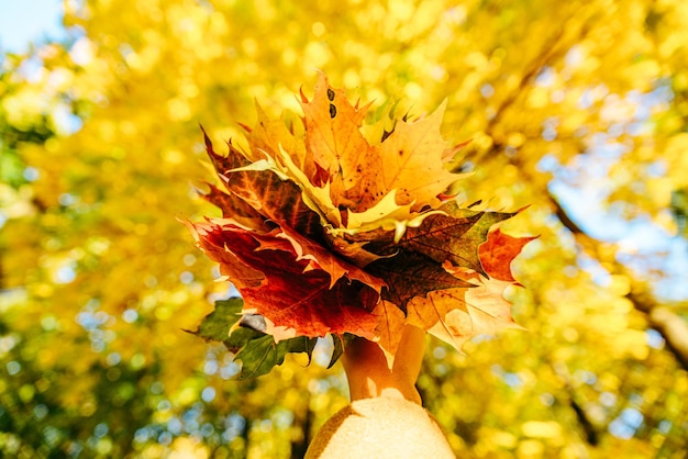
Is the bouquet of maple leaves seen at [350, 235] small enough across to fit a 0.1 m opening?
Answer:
no
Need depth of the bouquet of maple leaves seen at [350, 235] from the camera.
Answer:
519 mm
